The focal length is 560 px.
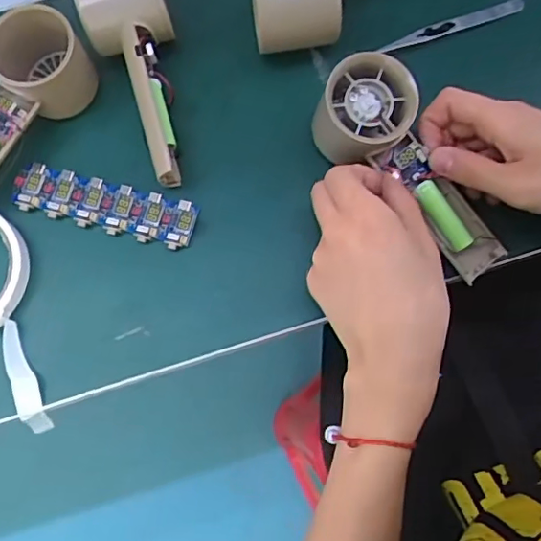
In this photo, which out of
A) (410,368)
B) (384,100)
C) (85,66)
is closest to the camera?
(410,368)

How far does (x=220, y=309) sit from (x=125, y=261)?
0.07m

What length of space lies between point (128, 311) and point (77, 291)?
0.128 feet

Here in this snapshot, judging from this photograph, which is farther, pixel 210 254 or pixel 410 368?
pixel 210 254

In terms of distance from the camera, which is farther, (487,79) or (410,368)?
(487,79)

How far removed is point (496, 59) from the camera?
40.9 cm

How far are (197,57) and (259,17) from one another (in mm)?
59

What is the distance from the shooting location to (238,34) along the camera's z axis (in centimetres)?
41.6

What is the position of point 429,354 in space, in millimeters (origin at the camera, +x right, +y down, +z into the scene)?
(84, 45, 298)

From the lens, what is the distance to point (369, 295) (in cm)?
29.7

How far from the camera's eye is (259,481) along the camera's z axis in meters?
0.98

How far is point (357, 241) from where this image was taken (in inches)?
12.25

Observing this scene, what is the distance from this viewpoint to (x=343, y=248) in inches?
12.37

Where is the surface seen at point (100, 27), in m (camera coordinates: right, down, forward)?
(-0.115, -0.164, 0.379)

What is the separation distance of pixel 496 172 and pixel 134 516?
2.926 ft

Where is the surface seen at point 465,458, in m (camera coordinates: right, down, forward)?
(0.147, 0.142, 0.425)

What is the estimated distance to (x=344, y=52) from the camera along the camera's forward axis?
0.40 m

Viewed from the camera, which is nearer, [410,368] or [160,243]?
[410,368]

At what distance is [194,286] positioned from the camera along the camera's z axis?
375mm

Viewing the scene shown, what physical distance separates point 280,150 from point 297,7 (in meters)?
0.10

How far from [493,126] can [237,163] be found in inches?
6.70

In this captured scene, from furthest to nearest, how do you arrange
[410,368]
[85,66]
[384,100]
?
1. [85,66]
2. [384,100]
3. [410,368]

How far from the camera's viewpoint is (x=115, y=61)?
15.76 inches
